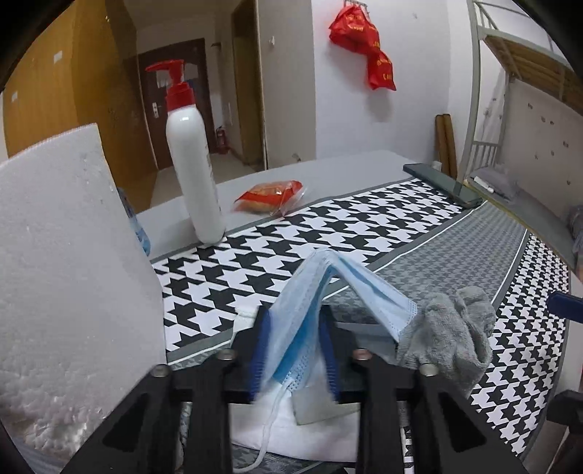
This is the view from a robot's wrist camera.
Query: I'd like the distance from the camera to the spot at pixel (446, 120).
Result: 149.6 cm
Query: Next, the distance between the white cloth at (291, 434) and the spot at pixel (238, 412).
Result: 3.4 cm
Query: Do you think the sock at (447, 328) or the spot at pixel (153, 315) is closer to the camera?
Result: the sock at (447, 328)
Query: Between the light blue face mask at (366, 284) and the spot at pixel (180, 211), which is at greater depth?
Result: the spot at pixel (180, 211)
